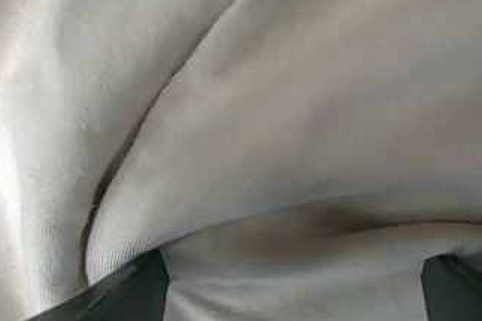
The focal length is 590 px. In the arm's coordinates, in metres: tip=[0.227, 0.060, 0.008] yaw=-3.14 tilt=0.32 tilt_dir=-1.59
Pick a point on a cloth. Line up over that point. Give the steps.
Cloth: at (309, 58)
Spot straight below the gripper: (290, 261)
Error right in the image ≈ 0.005 m
Error up in the image ≈ 0.054 m
Image right, in the arm's axes = (cos(yaw), sin(yaw)) = (cos(-3.14), sin(-3.14)) = (-1.000, -0.002)
Image up, in the arm's axes = (-sin(yaw), cos(yaw)) = (0.002, -1.000)
Move = error right · image right + error up · image up = 0.005 · (-1.000, -0.002) + 0.054 · (0.002, -1.000) = (-0.005, -0.054) m
Goal = tip + move = (0.227, 0.060) + (-0.005, -0.054) = (0.222, 0.006) m
Length of the move = √((-0.005)² + (-0.054)²) = 0.054 m
Lined up before the move (within 0.02 m)? 0.054 ≥ 0.02, so no
